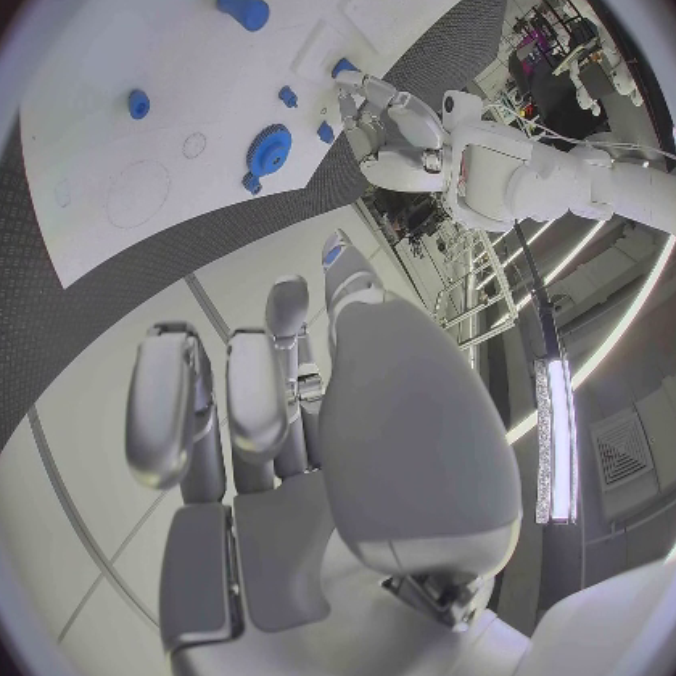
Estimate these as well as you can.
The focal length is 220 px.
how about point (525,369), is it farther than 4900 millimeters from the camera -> no
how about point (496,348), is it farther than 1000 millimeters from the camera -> yes
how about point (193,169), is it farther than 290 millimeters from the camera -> no
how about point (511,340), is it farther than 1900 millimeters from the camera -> yes
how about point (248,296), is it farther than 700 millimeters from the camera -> yes
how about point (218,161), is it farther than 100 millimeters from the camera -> yes
